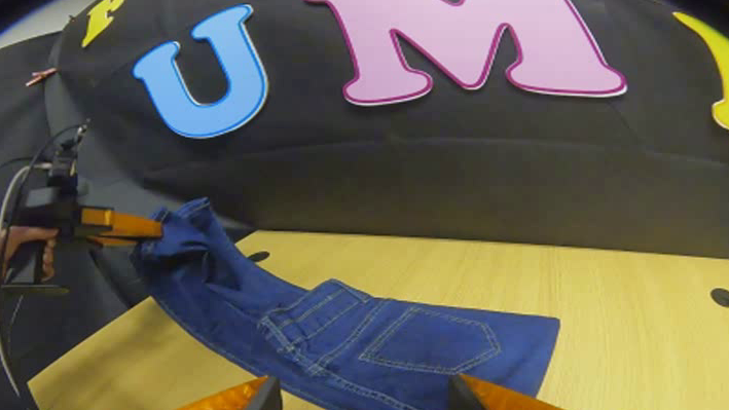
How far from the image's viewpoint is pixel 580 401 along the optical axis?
8.23 inches

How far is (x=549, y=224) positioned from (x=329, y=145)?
38.1 cm

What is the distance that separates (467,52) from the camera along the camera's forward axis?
36.9cm

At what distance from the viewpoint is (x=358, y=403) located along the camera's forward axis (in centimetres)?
25.9

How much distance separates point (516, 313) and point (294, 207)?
45.6 centimetres

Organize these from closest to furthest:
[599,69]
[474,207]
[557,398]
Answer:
1. [557,398]
2. [599,69]
3. [474,207]

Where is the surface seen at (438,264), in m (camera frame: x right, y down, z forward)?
(0.120, 0.106, 0.509)

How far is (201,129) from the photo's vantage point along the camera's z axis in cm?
57.0

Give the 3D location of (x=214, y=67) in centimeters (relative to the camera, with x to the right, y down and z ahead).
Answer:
(-25.4, -28.5, 48.7)

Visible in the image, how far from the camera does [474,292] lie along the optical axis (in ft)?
1.383

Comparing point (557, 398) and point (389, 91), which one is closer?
point (557, 398)

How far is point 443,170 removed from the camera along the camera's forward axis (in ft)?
1.587

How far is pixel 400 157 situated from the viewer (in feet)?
1.628

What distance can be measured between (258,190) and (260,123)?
166mm

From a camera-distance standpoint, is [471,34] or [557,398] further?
[471,34]

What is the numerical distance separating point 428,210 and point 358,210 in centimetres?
13.0

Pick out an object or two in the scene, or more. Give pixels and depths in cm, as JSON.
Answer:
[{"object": "jeans", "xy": [358, 349], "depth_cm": 33.1}, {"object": "bench", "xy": [625, 313], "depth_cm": 30.0}]

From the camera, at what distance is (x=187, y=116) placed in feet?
1.838
